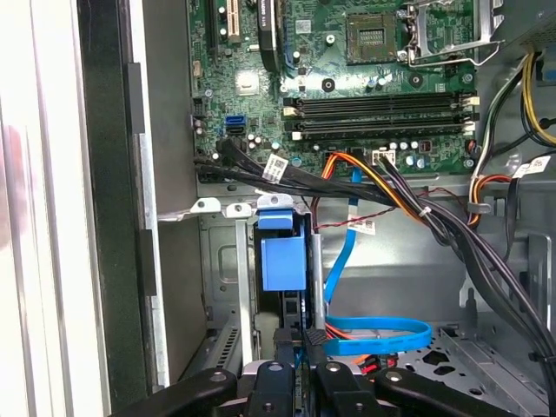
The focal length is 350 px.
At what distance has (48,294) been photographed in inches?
13.79

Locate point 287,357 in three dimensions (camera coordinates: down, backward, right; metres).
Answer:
(0.054, -0.129, 0.004)

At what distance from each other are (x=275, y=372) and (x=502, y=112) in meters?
0.31

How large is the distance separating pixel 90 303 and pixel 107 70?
0.27m

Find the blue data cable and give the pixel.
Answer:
(382, 345)

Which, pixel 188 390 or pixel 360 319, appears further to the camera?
pixel 360 319

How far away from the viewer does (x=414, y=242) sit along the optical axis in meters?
0.33

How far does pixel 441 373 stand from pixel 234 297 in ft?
0.61

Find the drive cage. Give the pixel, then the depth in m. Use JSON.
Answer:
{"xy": [228, 278], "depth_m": 0.330}

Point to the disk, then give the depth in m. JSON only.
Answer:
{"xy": [284, 265], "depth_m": 0.172}

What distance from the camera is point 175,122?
0.850 ft

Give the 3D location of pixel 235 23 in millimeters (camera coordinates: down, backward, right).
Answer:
(-160, -290, -34)

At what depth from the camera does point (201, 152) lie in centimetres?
30.6

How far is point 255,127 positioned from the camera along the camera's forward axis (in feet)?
1.01

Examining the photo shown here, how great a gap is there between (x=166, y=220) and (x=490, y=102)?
0.30 m

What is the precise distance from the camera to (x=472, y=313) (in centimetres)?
32.4

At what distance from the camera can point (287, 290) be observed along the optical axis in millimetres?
177

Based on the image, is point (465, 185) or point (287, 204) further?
point (465, 185)

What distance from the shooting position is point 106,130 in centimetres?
15.4
